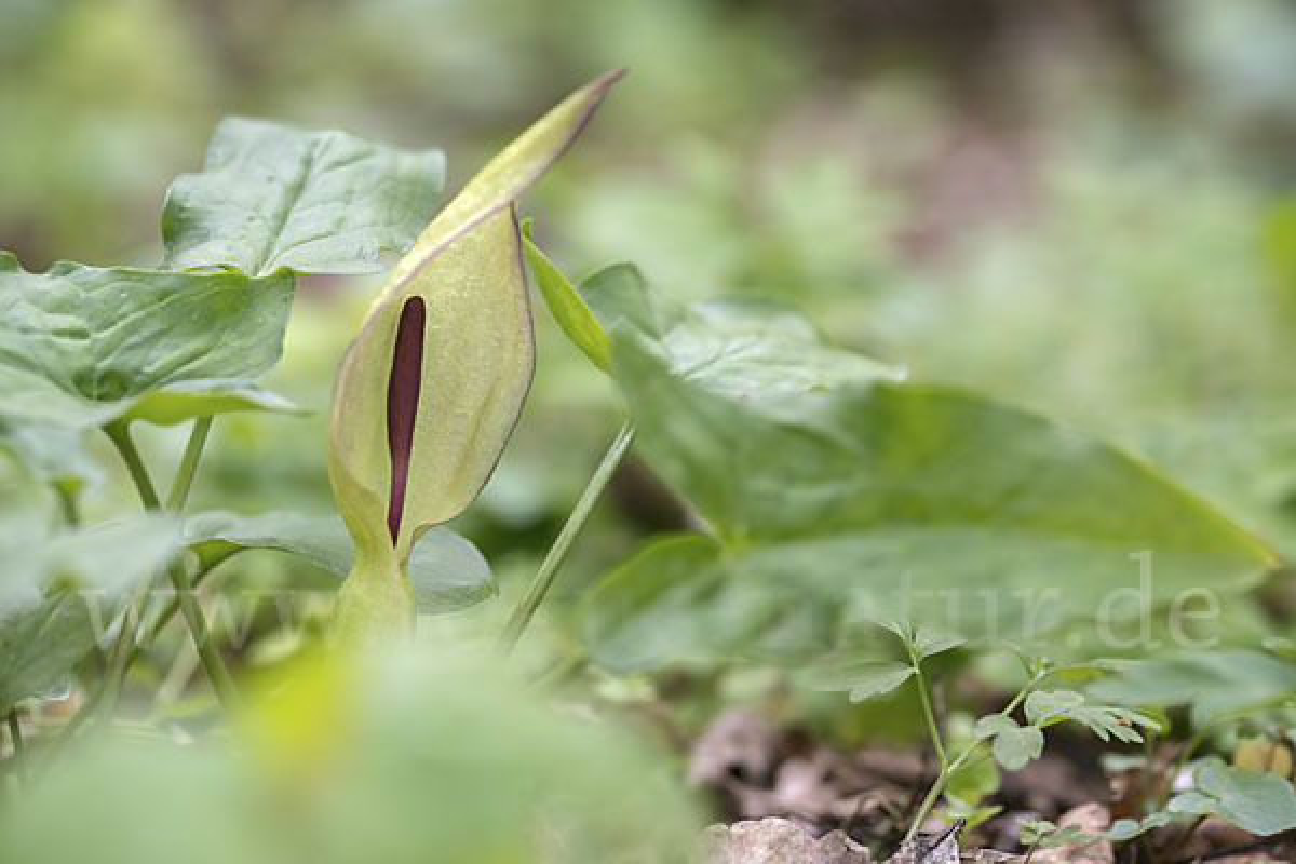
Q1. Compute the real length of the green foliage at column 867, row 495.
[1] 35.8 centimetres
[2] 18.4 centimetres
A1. 2

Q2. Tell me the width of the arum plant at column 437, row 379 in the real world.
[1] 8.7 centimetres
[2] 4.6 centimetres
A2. 2

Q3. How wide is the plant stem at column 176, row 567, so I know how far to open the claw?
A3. 0.4 centimetres.

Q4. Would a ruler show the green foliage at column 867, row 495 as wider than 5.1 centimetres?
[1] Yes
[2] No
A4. 1

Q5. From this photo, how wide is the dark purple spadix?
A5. 0.8 centimetres.

